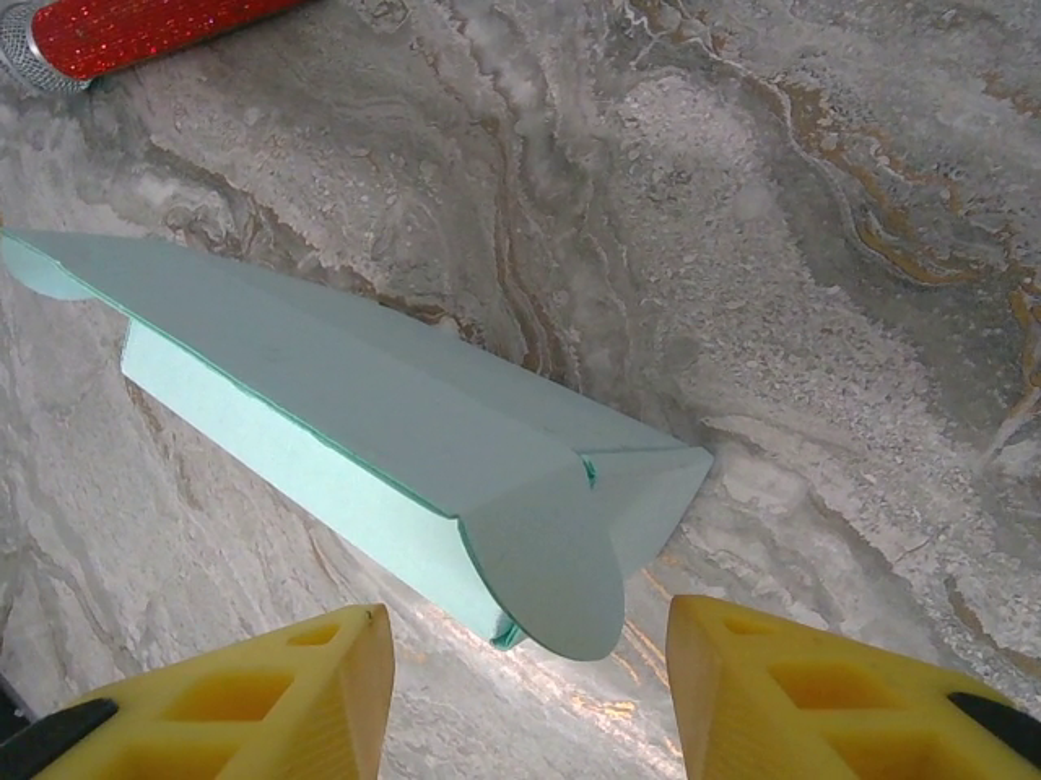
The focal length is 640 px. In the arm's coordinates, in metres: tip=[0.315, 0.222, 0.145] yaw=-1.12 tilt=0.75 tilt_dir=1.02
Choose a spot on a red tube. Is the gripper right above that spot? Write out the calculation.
Red tube: pixel (88, 39)
Going straight down, the gripper lands at: (547, 623)
Gap right in the image ≈ -0.308 m
Gap up in the image ≈ 0.277 m
Image right, in the arm's axes = (cos(yaw), sin(yaw)) = (cos(-1.12), sin(-1.12)) = (0.436, -0.900)
Image up, in the arm's axes = (-sin(yaw), cos(yaw)) = (0.900, 0.436)
Move = gap right * image right + gap up * image up = -0.308 * (0.436, -0.900) + 0.277 * (0.900, 0.436) = (0.115, 0.398) m
New position = tip + move = (0.315, 0.222) + (0.115, 0.398) = (0.430, 0.620) m
Length of the move = sqrt(0.115^2 + 0.398^2) = 0.414 m
Lined up (within 0.02 m)? 0.414 >= 0.02, so no
